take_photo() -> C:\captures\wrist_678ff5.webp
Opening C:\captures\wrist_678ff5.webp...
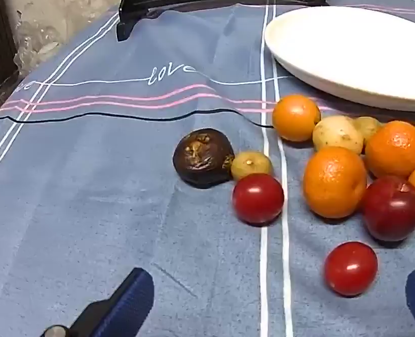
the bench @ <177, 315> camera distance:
157 mm
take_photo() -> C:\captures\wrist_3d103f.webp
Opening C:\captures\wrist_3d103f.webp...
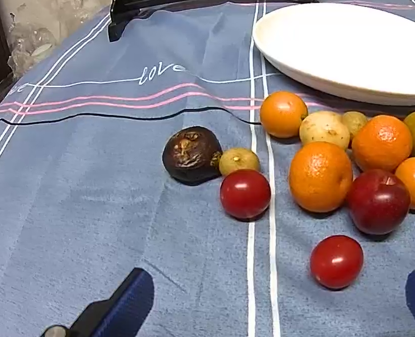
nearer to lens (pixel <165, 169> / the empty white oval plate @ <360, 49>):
pixel <165, 169>
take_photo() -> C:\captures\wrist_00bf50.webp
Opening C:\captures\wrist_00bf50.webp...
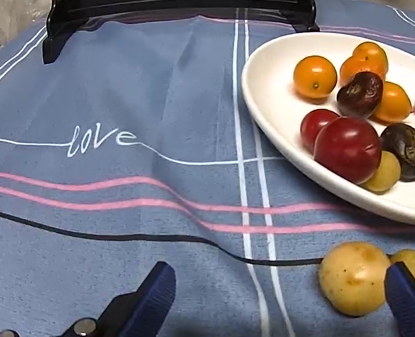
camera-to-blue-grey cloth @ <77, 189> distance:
192 mm
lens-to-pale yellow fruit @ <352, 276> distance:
121 mm
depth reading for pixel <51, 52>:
335 mm
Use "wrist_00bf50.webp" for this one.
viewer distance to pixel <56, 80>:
297 mm
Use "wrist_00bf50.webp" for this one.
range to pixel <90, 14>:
380 mm
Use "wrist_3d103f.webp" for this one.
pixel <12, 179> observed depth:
270 mm
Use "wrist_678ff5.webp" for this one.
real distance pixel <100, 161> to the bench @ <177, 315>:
153 mm
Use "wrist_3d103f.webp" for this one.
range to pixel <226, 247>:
183 mm
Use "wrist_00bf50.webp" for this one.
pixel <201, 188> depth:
195 mm
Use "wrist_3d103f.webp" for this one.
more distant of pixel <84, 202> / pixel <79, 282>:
pixel <84, 202>
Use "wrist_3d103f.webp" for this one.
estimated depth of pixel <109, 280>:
181 mm
